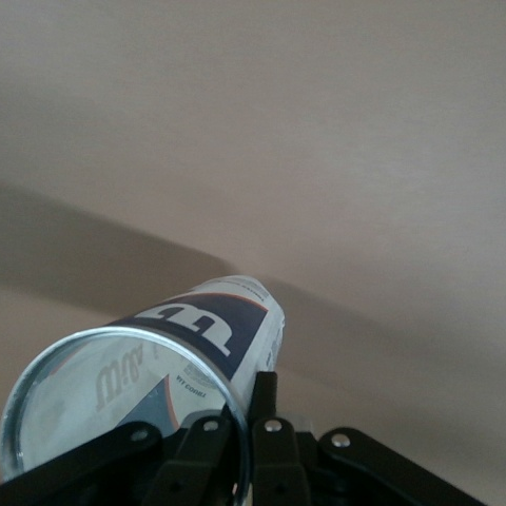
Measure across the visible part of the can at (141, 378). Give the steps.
Physical span ≈ 7.9 cm
Endpoints: (26, 368), (252, 389)
Span in pixels = sqrt((252 - 26)^2 + (389 - 368)^2) = 227 px
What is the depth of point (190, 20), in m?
0.298
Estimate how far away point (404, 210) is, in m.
0.363
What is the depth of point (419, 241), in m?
0.373
